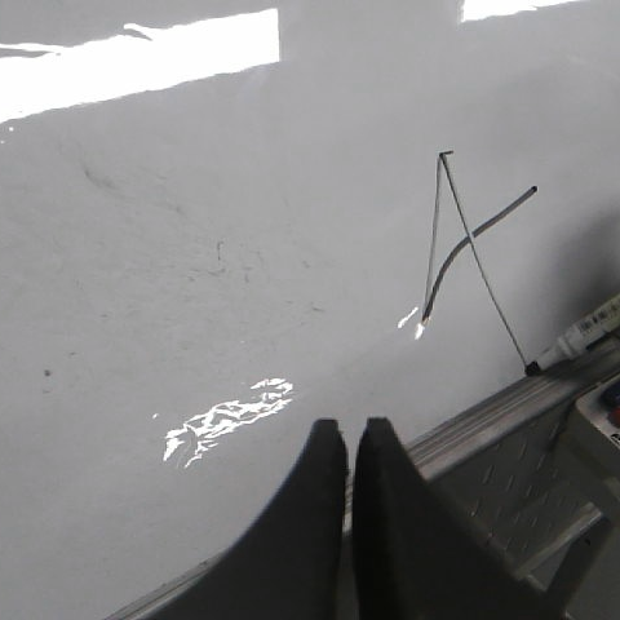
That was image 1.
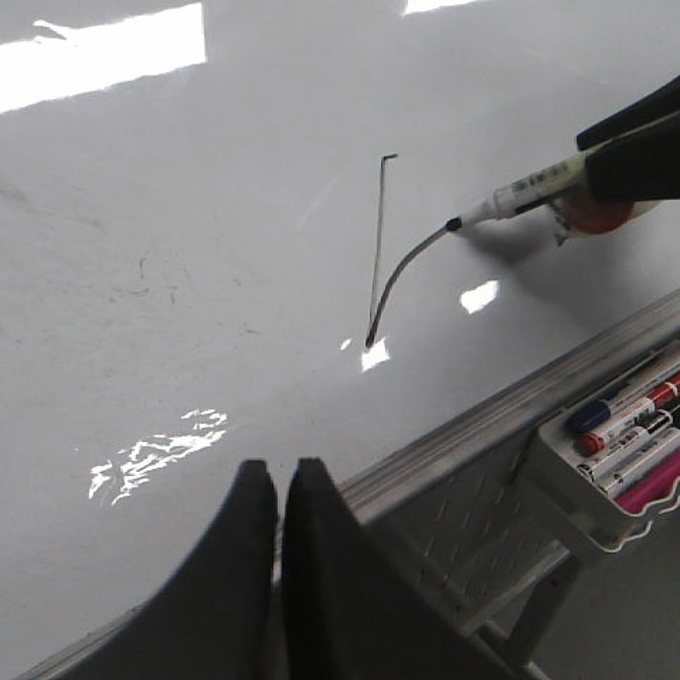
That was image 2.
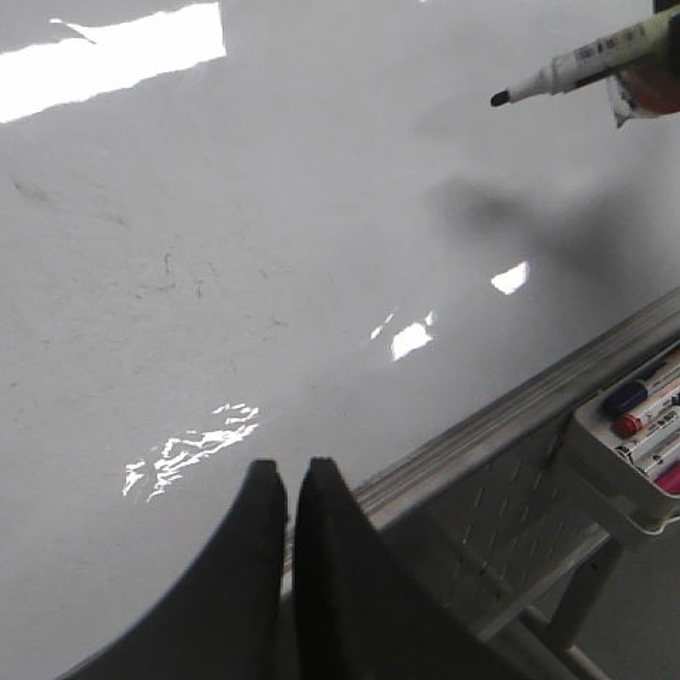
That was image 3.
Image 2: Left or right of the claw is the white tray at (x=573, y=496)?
right

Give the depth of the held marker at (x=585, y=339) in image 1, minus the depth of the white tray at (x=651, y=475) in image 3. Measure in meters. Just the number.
-0.141

